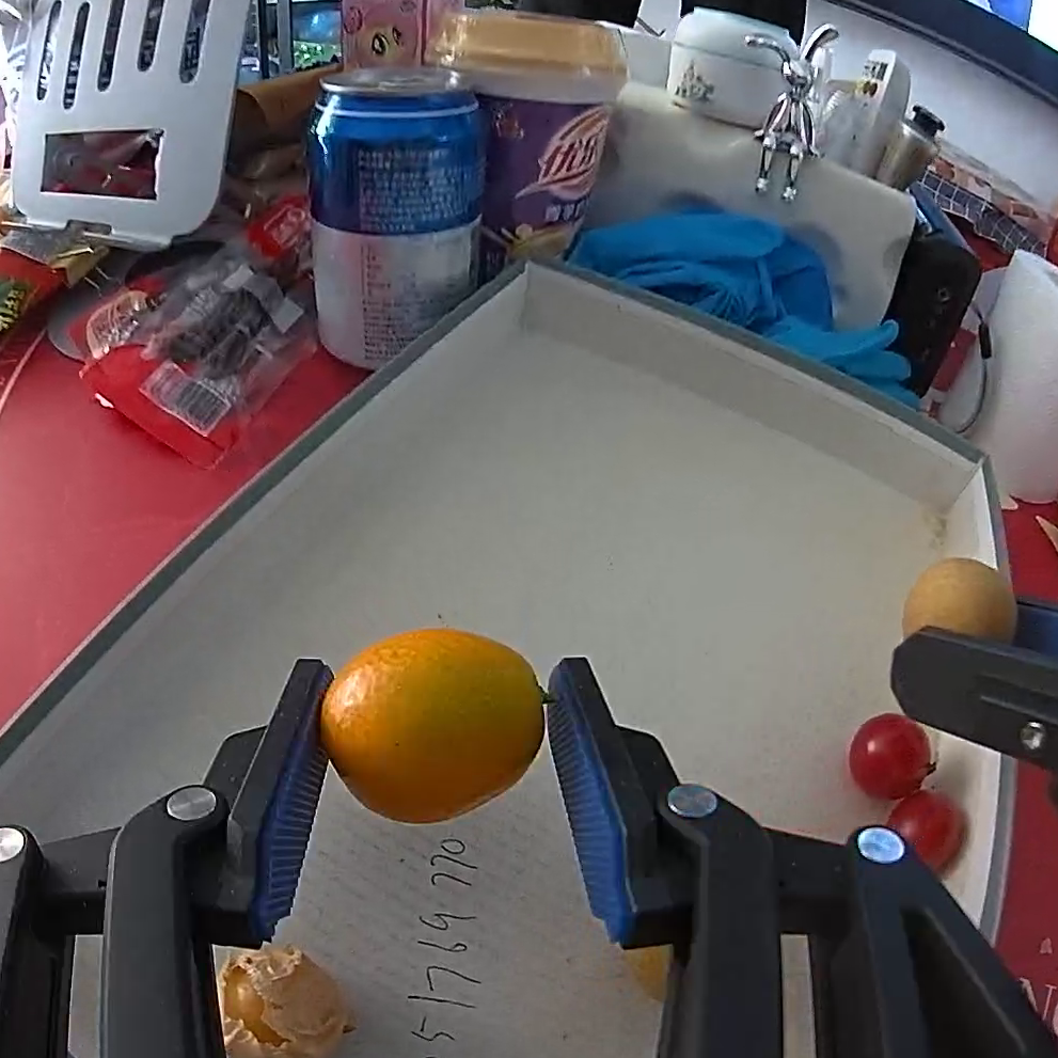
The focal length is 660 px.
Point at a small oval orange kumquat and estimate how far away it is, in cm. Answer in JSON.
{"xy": [435, 722], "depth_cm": 9.4}
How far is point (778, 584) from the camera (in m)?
0.185
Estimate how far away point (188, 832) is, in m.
0.070
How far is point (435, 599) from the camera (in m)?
0.178
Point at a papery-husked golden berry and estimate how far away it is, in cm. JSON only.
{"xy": [285, 1008], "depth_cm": 8.5}
